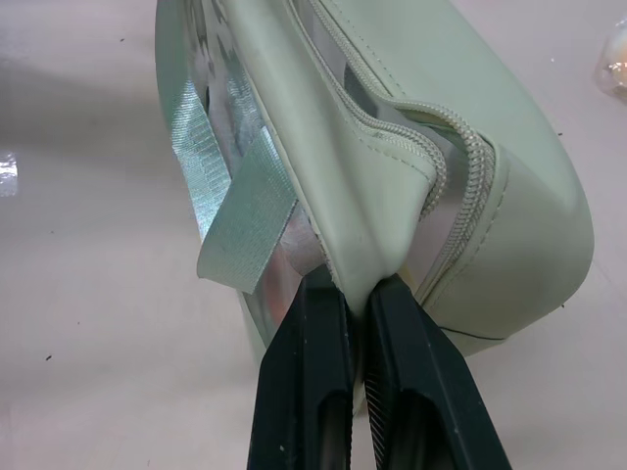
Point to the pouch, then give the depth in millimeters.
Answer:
(411, 128), 91 millimeters

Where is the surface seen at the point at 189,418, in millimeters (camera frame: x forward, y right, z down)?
(192, -60, 91)

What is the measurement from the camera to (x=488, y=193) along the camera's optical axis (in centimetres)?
8.4

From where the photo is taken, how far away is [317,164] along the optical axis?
7.7 cm

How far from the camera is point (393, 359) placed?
6.3 centimetres

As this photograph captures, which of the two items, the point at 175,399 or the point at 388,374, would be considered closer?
the point at 388,374

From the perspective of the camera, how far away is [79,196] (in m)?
0.24

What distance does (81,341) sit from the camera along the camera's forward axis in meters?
0.20

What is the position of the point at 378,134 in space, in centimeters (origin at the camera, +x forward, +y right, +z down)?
(8.9, 1.6, -2.3)

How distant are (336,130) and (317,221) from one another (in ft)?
0.07

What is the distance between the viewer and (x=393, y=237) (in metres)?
0.08

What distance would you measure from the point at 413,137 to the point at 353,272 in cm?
3.4

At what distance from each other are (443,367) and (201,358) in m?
0.17

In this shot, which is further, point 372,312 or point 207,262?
point 207,262

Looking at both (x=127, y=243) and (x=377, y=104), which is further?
(x=127, y=243)

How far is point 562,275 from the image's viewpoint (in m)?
0.10

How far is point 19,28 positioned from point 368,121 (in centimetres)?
36.3

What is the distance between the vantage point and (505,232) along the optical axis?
90 mm
